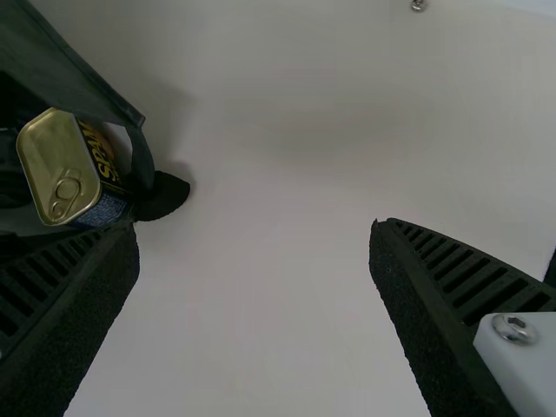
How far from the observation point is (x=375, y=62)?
0.287m

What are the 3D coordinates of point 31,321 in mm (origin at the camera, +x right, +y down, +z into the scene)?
(-50, 23, 68)

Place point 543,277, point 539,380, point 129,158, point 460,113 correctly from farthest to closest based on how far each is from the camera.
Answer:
point 129,158 > point 460,113 > point 543,277 > point 539,380

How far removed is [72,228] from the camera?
26.7 centimetres

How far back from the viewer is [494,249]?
241mm

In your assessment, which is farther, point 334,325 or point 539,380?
point 334,325

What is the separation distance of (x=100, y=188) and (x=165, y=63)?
0.144m

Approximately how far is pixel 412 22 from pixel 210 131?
197 millimetres

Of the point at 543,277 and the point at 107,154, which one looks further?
the point at 107,154

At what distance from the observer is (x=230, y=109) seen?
30.1 centimetres

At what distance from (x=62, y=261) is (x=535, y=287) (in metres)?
0.113

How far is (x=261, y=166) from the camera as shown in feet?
0.935

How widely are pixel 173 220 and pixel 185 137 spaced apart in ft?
0.245

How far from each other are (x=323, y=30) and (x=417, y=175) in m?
0.154

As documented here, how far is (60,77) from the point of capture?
0.757 feet

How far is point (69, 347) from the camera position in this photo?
0.073 metres

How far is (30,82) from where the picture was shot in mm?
188

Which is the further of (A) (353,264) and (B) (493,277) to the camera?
(A) (353,264)

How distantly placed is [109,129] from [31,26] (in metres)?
0.109

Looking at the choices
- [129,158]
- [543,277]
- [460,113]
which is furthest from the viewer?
[129,158]

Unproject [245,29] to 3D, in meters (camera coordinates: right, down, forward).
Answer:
(-0.031, -0.167, 0.316)

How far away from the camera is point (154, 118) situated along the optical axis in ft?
1.027

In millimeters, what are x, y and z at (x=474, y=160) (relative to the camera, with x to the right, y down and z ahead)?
(148, -36, 256)
